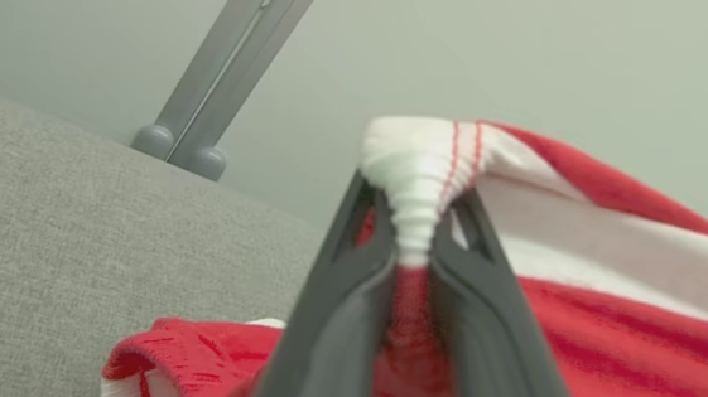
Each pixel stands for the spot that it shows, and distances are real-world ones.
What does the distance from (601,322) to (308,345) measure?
5.2cm

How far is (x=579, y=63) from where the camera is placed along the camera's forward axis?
2.494 feet

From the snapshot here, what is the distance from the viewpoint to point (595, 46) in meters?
0.752

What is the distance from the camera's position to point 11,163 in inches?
12.50

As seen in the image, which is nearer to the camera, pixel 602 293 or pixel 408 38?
pixel 602 293

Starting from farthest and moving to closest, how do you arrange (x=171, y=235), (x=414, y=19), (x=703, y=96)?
(x=703, y=96), (x=414, y=19), (x=171, y=235)

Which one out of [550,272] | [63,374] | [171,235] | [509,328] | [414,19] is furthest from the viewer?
[414,19]

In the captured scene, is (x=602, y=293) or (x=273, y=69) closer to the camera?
(x=602, y=293)

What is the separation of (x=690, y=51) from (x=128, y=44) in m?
0.702

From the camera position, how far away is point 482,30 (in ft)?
2.338

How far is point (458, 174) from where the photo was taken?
8.6cm

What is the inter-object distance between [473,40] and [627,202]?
0.659 metres

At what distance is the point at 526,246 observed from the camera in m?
0.097

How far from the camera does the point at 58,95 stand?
0.671 meters

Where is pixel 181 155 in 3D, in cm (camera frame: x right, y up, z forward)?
(-20.1, 5.2, 73.6)

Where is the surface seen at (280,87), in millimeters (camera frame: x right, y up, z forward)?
(-83, 130, 711)

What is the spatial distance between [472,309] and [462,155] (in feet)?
0.077

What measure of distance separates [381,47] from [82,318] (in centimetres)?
51.2

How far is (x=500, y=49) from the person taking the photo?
730 millimetres

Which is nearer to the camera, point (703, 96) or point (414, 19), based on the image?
point (414, 19)

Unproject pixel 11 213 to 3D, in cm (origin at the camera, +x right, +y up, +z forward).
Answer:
(-15.5, -0.6, 29.0)

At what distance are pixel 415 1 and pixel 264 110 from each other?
0.707 ft

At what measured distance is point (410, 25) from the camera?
0.694 meters
